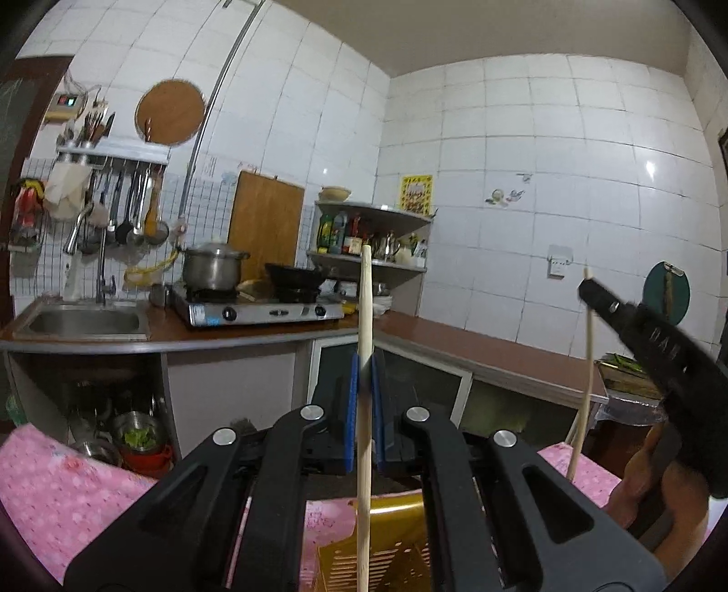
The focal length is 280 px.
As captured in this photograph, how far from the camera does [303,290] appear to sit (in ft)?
4.185

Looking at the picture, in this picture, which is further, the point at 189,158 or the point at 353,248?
the point at 353,248

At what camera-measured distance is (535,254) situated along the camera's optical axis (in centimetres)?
133.0

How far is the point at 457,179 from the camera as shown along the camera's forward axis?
1.636 metres

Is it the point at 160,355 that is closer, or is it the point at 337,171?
the point at 160,355

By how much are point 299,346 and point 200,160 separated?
101.7 centimetres

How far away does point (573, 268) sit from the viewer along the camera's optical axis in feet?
3.879

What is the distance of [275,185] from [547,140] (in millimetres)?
1621

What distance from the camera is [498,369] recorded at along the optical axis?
3.032ft

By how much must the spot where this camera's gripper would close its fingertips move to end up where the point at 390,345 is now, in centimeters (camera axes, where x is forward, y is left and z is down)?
(111.3, -12.2, 21.3)

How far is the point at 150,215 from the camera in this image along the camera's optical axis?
92.3cm

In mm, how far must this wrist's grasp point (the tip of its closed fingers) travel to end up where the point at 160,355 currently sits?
809

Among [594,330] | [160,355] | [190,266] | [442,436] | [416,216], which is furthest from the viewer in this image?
[416,216]

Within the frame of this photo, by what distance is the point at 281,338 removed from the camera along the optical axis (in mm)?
976

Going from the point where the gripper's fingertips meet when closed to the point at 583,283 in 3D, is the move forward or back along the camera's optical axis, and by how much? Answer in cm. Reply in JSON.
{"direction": "forward", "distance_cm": 2.2}

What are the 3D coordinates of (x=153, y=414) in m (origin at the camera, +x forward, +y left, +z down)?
(0.830, 0.863, 0.507)

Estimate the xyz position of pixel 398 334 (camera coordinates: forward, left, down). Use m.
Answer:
(1.288, -0.161, 0.201)

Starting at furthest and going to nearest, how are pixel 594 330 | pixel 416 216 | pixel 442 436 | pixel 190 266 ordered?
pixel 416 216
pixel 594 330
pixel 190 266
pixel 442 436

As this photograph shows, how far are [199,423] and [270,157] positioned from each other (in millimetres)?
1362

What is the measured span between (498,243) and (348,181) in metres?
1.083

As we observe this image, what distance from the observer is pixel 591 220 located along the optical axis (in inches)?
43.40

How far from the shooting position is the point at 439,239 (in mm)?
1725

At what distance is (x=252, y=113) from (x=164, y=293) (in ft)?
3.405

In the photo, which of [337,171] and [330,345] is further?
[337,171]

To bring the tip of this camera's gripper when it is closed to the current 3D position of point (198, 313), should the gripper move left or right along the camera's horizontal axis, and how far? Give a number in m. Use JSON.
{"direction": "left", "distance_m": 0.532}

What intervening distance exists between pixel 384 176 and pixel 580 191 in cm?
139.4

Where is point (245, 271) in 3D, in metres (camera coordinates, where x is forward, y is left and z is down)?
(1.394, 0.620, -0.100)
